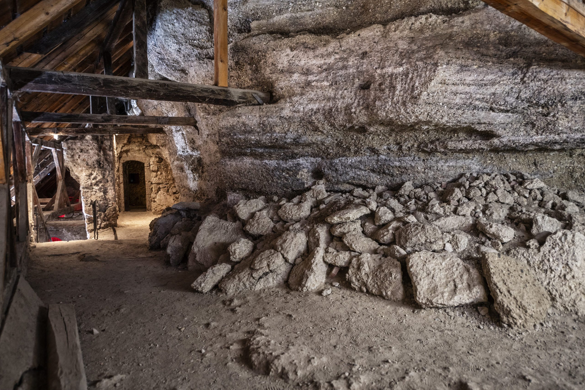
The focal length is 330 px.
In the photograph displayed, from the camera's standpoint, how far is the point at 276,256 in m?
3.81

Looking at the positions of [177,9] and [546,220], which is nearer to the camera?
[546,220]

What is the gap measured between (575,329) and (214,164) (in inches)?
220

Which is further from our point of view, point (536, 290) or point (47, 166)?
point (47, 166)

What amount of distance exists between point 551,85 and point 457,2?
1449 millimetres

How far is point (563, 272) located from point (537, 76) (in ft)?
6.30

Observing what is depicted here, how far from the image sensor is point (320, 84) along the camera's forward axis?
433 centimetres

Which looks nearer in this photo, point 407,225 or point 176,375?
point 176,375

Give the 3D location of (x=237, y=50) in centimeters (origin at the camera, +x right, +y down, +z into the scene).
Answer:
(-78, -205, 471)

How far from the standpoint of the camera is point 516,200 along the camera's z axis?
3576 millimetres

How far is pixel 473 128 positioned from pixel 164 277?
171 inches

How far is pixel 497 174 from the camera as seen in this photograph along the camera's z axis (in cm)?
384

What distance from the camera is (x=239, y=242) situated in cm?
421

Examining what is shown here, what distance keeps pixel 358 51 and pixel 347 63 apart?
0.18 m

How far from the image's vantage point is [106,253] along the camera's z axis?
5.99 m

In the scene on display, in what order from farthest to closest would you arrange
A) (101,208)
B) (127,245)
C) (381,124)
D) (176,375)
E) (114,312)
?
(101,208), (127,245), (381,124), (114,312), (176,375)

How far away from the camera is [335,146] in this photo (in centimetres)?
471

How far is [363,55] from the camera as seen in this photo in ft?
13.4

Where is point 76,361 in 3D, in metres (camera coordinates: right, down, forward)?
(-1.45, 1.12, 2.24)

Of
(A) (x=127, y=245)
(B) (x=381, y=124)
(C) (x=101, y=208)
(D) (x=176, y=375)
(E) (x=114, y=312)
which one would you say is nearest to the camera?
(D) (x=176, y=375)

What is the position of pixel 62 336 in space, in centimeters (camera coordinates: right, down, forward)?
(-171, 105, 247)

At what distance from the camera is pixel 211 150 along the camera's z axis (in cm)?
635

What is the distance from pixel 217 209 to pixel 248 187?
2.51 ft
